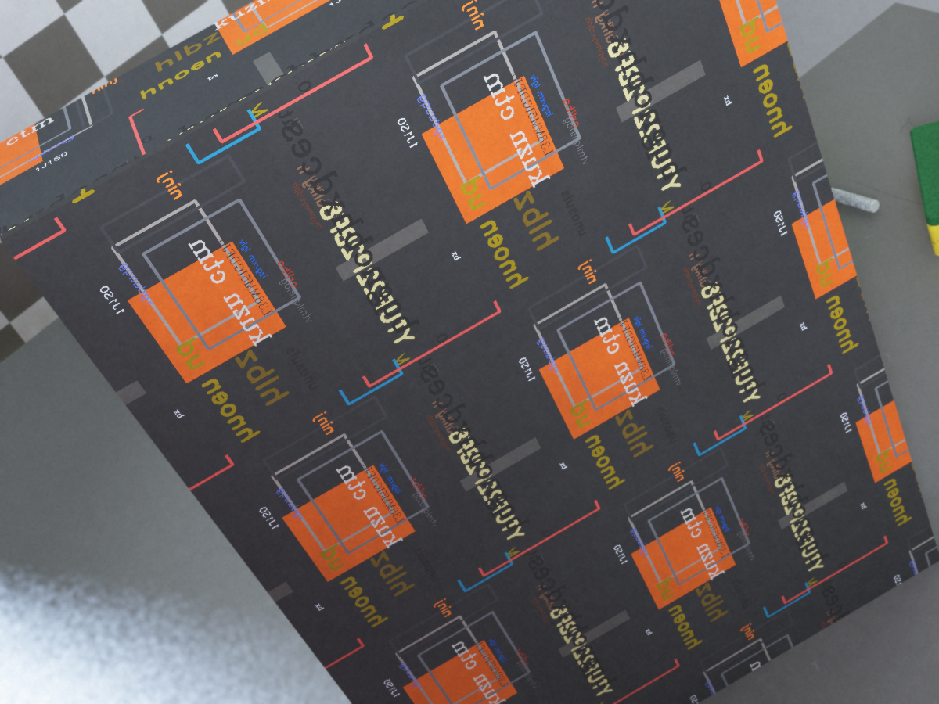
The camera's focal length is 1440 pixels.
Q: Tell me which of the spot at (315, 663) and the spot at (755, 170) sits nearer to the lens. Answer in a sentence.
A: Of the spot at (315, 663) and the spot at (755, 170), the shallower in depth is the spot at (755, 170).
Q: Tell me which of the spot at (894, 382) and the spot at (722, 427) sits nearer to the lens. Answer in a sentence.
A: Of the spot at (894, 382) and the spot at (722, 427), the shallower in depth is the spot at (722, 427).
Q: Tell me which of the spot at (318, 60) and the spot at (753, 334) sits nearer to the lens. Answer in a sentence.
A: Of the spot at (318, 60) and the spot at (753, 334), the shallower in depth is the spot at (318, 60).
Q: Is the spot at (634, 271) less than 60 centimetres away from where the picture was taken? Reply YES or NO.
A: YES
